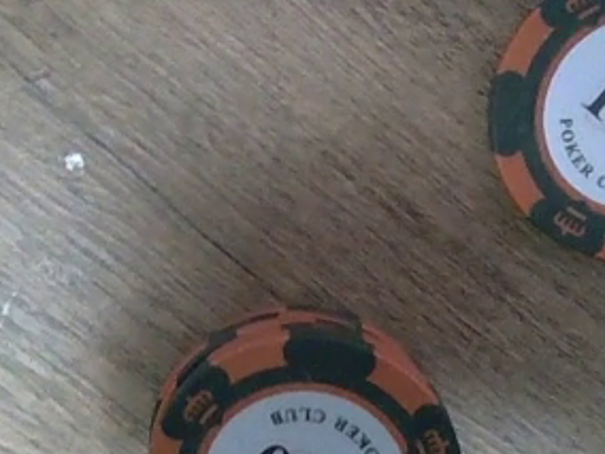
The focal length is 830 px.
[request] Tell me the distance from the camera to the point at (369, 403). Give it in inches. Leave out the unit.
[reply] 4.2
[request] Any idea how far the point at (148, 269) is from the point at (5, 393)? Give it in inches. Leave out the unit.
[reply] 1.2
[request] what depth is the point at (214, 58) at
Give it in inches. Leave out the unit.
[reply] 4.5
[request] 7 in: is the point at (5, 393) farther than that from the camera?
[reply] Nope.
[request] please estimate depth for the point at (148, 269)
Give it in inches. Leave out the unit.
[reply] 4.7
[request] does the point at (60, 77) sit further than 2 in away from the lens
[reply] Yep.
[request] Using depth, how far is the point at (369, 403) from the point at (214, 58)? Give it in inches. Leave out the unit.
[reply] 2.0
